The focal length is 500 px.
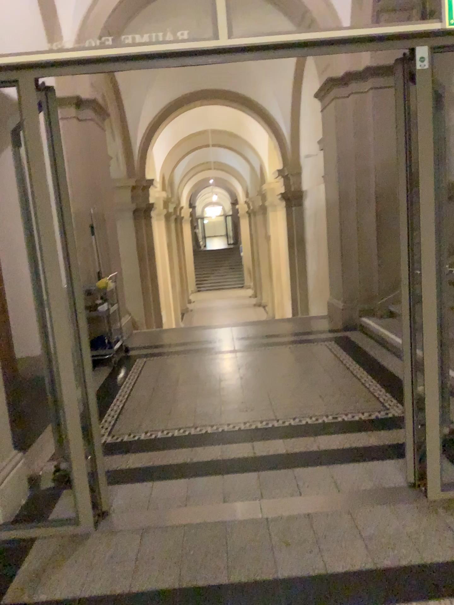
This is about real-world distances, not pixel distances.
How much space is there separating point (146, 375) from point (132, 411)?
92 centimetres

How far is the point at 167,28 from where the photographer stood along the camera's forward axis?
7.27ft

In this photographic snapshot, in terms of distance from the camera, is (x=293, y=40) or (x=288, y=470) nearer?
(x=293, y=40)

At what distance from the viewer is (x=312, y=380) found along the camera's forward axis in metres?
4.41

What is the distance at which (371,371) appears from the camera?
4527mm

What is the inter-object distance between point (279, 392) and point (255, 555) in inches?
81.5

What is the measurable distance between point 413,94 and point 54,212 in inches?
66.3

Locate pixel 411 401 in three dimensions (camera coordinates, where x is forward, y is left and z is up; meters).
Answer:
(2.57, -0.95, -0.52)

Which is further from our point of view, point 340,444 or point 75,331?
point 340,444

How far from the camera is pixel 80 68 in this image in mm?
2113

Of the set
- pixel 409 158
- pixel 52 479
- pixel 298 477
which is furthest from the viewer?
pixel 52 479

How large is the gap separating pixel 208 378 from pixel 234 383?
0.31 metres

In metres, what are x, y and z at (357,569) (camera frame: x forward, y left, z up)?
(2.04, -0.53, -1.10)

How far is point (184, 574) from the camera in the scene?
6.82 feet

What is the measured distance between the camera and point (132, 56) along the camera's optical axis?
214 cm

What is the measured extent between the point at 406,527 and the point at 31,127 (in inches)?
96.3

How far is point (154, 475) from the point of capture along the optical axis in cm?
295

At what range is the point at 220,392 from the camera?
169 inches

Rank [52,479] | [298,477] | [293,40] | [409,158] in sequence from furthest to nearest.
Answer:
[52,479] > [298,477] > [409,158] > [293,40]

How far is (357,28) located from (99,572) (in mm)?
2572

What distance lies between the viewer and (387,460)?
289 cm

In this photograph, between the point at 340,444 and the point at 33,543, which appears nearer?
the point at 33,543

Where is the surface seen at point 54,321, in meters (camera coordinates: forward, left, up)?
(2.31, 0.80, -0.10)
